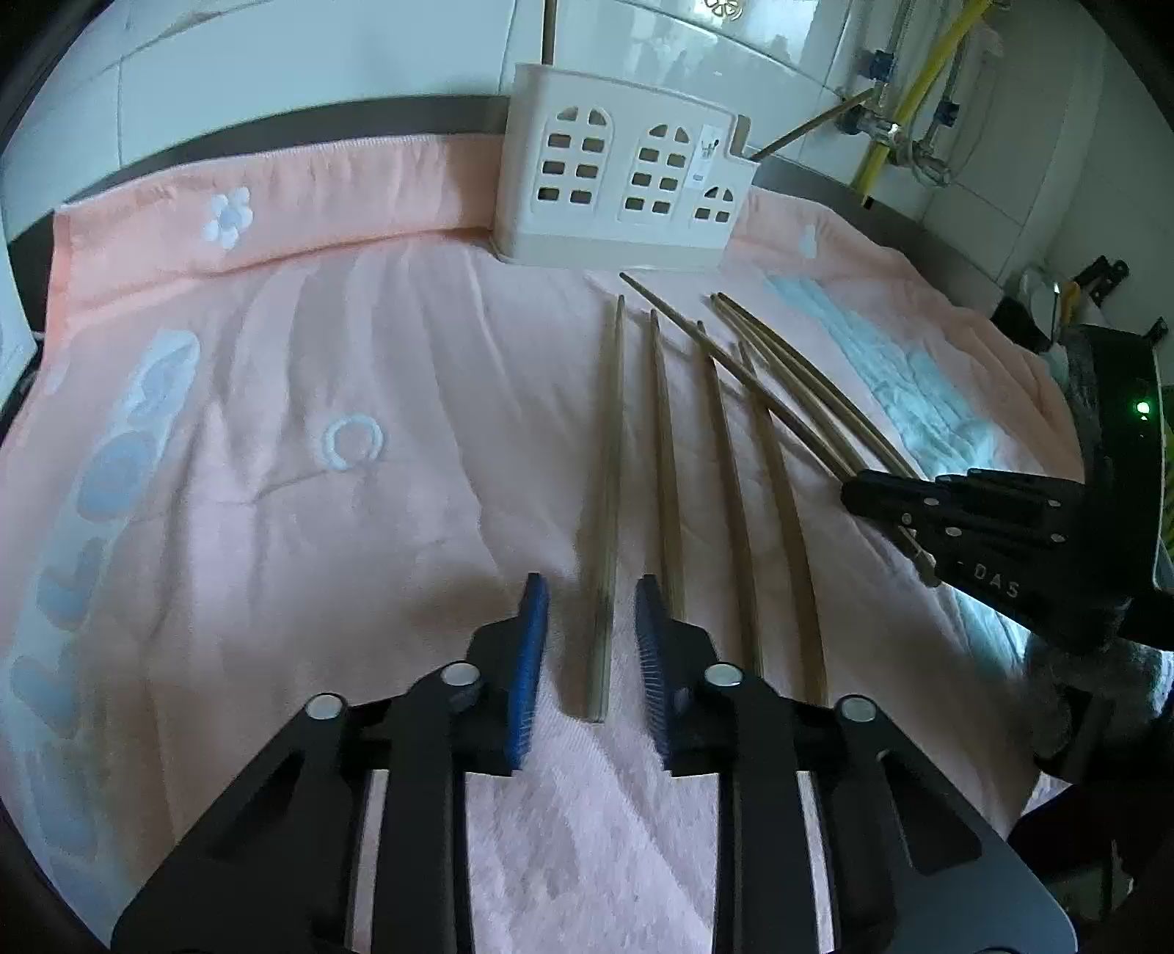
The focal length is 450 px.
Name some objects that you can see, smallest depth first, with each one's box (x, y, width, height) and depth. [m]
1. wooden chopstick: [739, 341, 88, 365]; 0.141 m
2. wooden chopstick: [587, 295, 37, 428]; 0.144 m
3. wooden chopstick: [649, 309, 36, 310]; 0.168 m
4. wooden chopstick: [700, 349, 63, 328]; 0.171 m
5. wooden chopstick: [620, 272, 234, 210]; 0.207 m
6. white plastic basket: [493, 64, 264, 205]; 0.251 m

